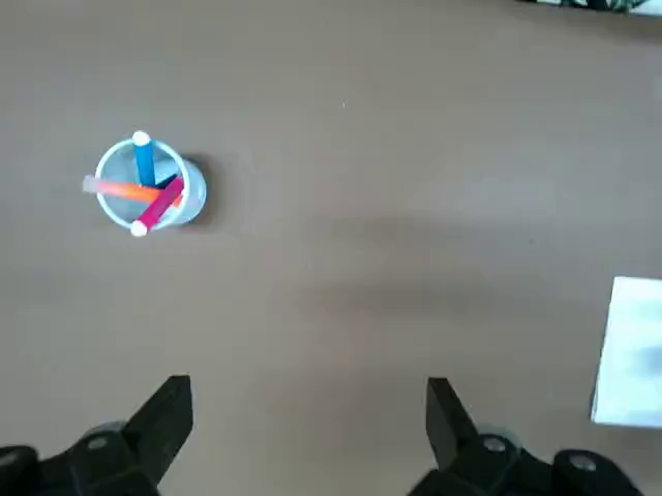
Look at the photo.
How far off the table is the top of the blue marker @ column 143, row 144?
11.9cm.

